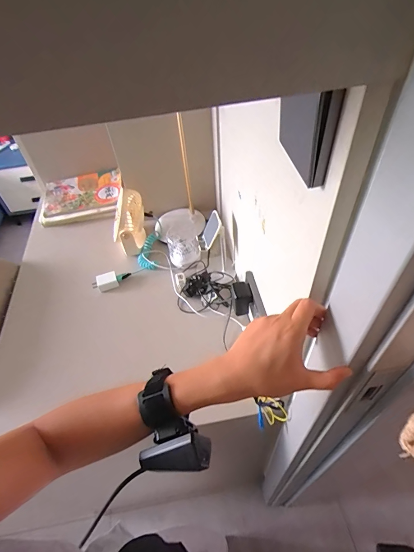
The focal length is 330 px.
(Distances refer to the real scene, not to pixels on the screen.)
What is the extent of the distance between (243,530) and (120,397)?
110.2cm

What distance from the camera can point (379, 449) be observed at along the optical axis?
1112mm

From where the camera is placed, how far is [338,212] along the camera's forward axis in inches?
10.65

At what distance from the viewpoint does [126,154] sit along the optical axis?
2.601 feet

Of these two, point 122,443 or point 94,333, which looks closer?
point 122,443

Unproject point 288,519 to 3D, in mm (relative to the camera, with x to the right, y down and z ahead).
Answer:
(281, 841, 1123)

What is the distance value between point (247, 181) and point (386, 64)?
61.6 centimetres

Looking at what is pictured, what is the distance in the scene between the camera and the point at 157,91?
0.538 ft

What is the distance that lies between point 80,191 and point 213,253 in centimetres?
55.7

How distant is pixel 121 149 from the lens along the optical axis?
76.9 cm

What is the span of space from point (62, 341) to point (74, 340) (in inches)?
1.23

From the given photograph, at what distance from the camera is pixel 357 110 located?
0.21 m

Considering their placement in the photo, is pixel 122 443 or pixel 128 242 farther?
pixel 128 242

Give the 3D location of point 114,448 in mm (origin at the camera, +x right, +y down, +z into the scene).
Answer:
(-99, 185, 348)

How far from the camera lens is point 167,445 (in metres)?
0.32

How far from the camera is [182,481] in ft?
3.84

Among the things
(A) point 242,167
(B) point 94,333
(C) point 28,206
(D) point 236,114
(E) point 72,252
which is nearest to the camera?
(D) point 236,114

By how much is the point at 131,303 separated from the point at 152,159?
37.7 centimetres

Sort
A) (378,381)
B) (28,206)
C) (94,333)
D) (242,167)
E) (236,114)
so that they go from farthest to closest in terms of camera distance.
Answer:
(28,206)
(94,333)
(242,167)
(236,114)
(378,381)

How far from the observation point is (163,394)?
1.067 feet

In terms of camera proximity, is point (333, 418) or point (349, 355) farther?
point (333, 418)

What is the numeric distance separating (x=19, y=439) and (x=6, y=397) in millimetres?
589

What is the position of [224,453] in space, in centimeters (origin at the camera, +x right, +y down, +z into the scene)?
(6.4, 63.8, 117.3)
